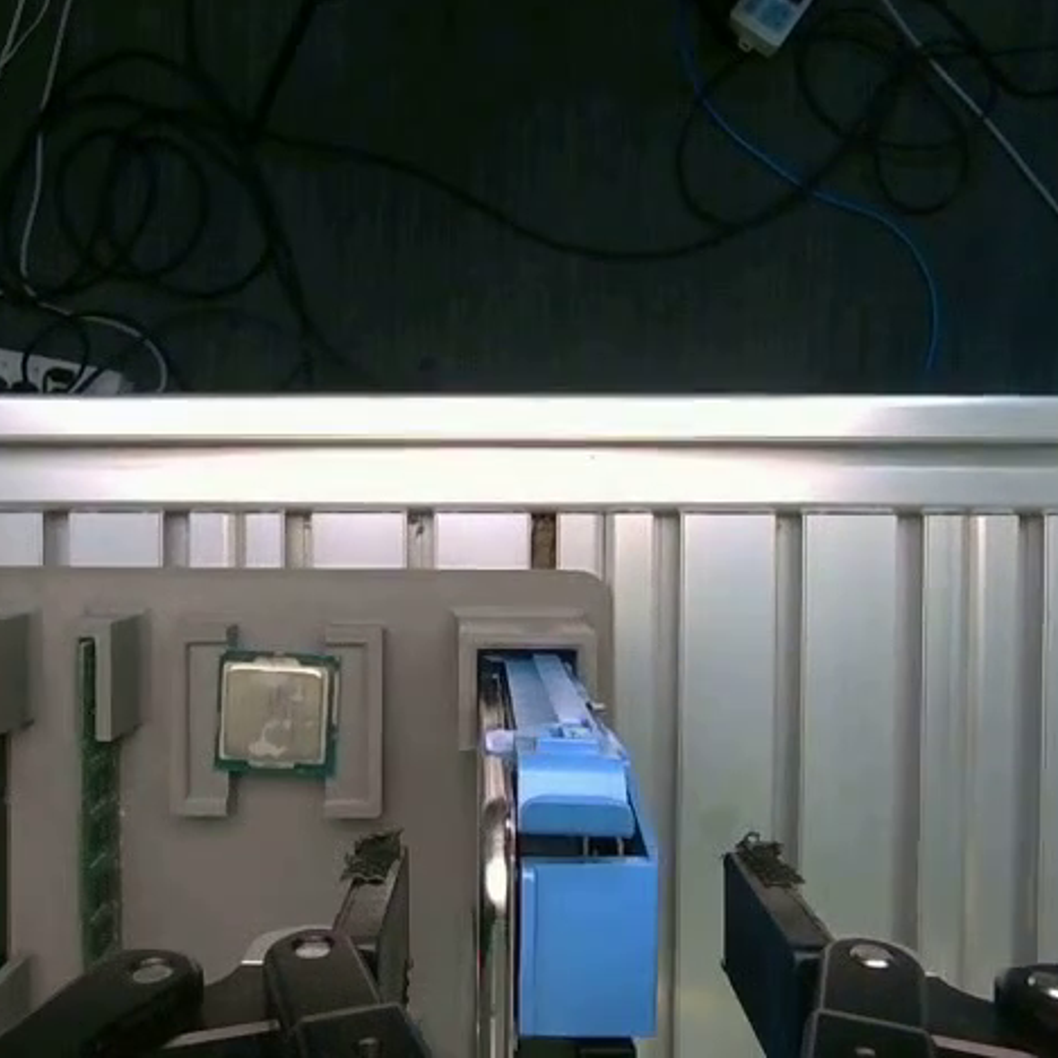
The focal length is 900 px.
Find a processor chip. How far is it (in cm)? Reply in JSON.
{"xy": [276, 715], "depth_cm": 27.0}
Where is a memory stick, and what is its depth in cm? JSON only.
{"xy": [91, 810], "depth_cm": 26.3}
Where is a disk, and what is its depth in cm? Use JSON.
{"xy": [564, 796], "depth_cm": 13.5}
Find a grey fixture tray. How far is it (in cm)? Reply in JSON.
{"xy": [297, 604], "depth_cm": 28.1}
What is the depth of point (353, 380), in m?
1.11
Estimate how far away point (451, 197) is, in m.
1.10
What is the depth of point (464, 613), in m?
0.28
